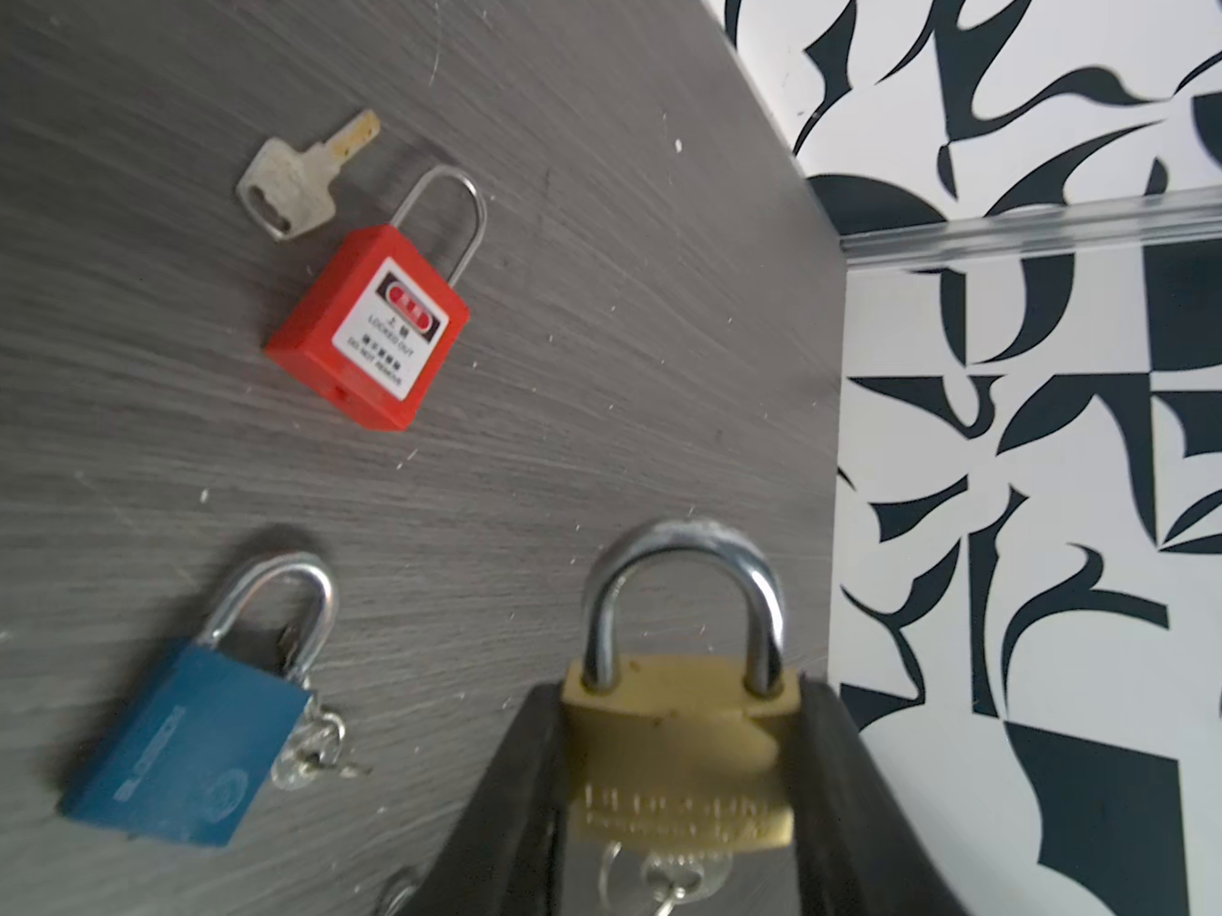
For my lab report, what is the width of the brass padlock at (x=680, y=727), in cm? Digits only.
3.4
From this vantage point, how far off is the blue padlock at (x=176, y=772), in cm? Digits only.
13.8
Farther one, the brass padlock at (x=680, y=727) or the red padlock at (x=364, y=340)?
red padlock
